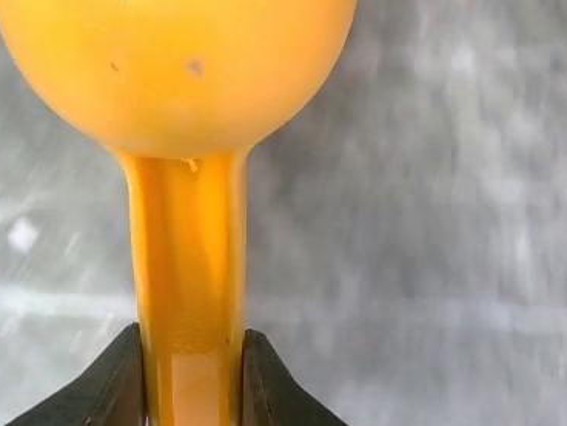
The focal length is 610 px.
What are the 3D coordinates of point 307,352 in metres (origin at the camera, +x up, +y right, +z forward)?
(-0.045, 0.007, 0.193)

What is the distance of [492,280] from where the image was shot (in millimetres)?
178

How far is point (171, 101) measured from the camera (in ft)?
0.32

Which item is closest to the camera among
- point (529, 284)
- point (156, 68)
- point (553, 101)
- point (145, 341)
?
point (156, 68)

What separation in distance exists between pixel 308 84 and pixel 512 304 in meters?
0.11

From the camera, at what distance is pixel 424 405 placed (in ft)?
0.66

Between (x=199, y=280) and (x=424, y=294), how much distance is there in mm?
81

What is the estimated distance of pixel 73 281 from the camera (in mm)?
183

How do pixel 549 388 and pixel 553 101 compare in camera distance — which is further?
pixel 549 388

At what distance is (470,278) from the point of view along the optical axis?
17.8 cm

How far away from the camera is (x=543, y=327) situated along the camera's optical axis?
0.609 feet

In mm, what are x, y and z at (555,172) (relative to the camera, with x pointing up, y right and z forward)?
(10, 68, 162)

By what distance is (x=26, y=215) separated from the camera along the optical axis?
173 millimetres

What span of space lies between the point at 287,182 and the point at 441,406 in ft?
0.32

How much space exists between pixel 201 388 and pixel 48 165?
7.8cm

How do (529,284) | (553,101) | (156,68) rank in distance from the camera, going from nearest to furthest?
(156,68) → (553,101) → (529,284)

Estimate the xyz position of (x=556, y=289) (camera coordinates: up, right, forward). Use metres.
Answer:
(-0.022, 0.077, 0.179)

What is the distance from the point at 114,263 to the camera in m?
0.18

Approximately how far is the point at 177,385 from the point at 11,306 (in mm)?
89

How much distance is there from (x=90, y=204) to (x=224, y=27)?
9.5 centimetres

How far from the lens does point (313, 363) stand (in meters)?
0.20

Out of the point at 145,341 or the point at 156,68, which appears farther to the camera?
the point at 145,341

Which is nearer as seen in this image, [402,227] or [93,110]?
[93,110]
